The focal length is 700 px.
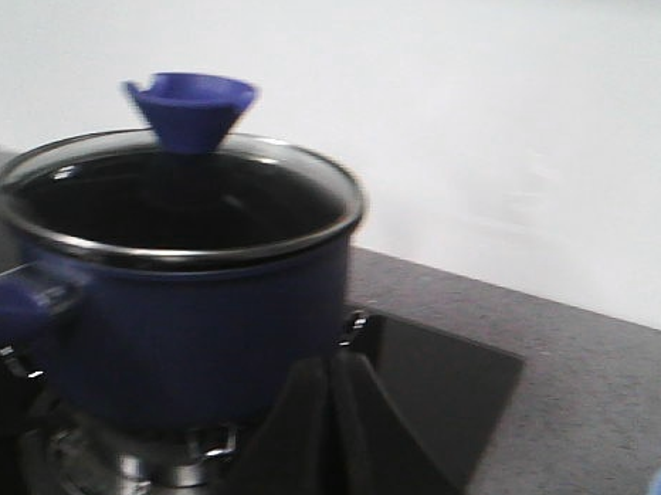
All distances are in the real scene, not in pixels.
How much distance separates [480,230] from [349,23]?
0.196 m

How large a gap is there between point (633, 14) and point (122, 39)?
45.2 cm

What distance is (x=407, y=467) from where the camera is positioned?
0.074 metres

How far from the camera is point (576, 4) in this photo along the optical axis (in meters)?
0.469

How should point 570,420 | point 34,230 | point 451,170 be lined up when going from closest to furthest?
point 34,230, point 570,420, point 451,170

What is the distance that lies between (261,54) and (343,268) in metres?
0.325

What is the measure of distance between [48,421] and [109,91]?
40.9 centimetres

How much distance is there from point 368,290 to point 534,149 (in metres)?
0.168

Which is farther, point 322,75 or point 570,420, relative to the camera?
point 322,75

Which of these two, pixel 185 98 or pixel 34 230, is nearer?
pixel 34 230

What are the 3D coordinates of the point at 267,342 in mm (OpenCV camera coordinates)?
(-27, 41, 303)

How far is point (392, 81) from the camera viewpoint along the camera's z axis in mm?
551

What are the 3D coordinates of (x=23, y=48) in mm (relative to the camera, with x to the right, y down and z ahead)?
(-323, -209, 732)

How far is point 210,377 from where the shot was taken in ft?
0.981

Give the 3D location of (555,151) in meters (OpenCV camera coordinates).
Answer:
(0.164, -0.071, 0.511)

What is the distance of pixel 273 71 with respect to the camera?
1.968ft

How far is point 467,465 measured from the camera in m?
0.398

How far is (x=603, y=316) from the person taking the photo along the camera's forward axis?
1.794ft

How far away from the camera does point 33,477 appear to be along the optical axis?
35.5 cm

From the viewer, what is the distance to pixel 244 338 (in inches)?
11.67

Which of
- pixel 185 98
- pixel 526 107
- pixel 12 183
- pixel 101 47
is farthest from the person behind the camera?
pixel 101 47

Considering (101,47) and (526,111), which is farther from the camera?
(101,47)

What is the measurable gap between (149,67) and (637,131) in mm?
435
